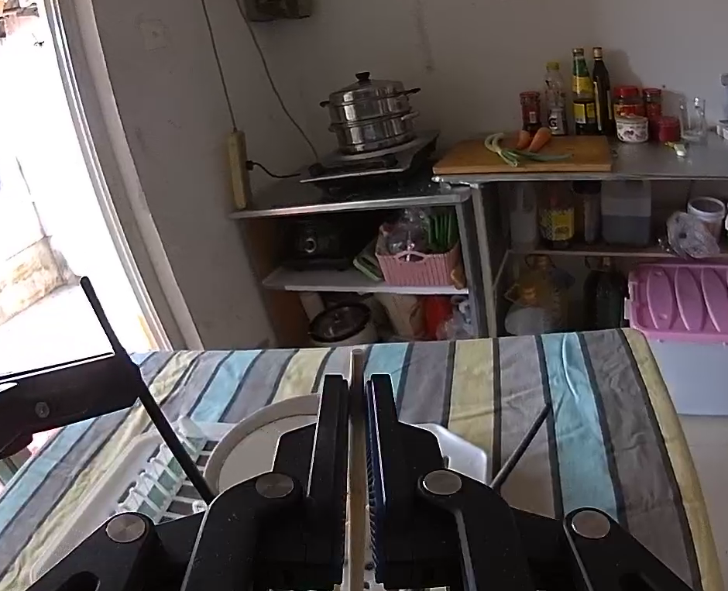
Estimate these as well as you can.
What's the distance from my viewpoint to the spot at pixel 285,221?
1. 1.55 meters 2. 0.96 meters
Answer: 1
What's the distance from my viewpoint to the spot at pixel 25,509?
1. 0.24 meters 2. 0.73 meters 3. 0.14 meters 4. 0.42 meters
Answer: 4
What's the distance from my viewpoint to the spot at pixel 446,114?
1. 1.47 meters 2. 0.87 meters
Answer: 1
What's the distance from my viewpoint to the spot at pixel 148,1?
1. 1.04 meters 2. 1.83 meters 3. 0.34 meters 4. 0.59 meters
Answer: 1
What's the distance from my viewpoint to the spot at pixel 32,249?
1. 5.56 meters 2. 10.06 meters 3. 18.22 meters 4. 3.07 meters
Answer: 4
What's the distance from my viewpoint to the spot at pixel 281,419?
1. 0.21 meters 2. 0.39 meters 3. 0.06 meters 4. 0.12 meters
Answer: 2
